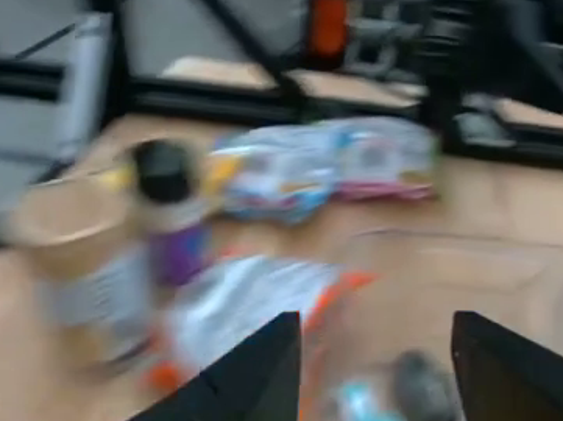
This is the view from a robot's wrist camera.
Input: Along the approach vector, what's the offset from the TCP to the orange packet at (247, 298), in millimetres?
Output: 188 mm
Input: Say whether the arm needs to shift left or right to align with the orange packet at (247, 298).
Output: left
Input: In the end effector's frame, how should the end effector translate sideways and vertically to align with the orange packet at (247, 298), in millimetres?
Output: left 60 mm; down 85 mm
